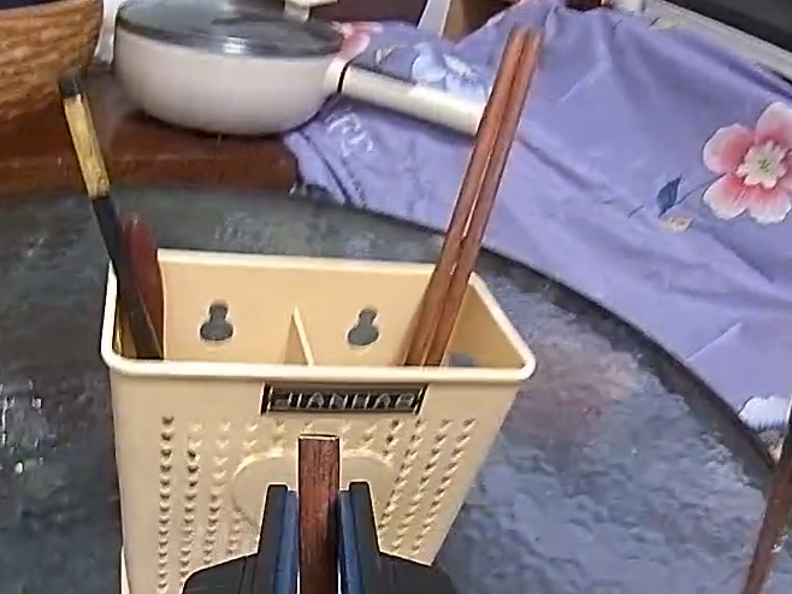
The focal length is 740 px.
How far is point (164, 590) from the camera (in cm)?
27.7
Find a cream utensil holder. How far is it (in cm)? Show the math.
Pixel: (187, 447)
Endpoints: (116, 445), (506, 412)
Span in pixels = sqrt((506 - 116)^2 + (445 - 412)^2) = 391 px
True span: about 13.2 cm
Distance from the camera = focal length * true span / span in pixels = 740 * 13.2 / 391 = 25.0 cm
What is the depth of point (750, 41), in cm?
87.1
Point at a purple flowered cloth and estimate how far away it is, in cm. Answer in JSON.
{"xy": [681, 186], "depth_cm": 85.5}
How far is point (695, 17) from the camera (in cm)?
95.1
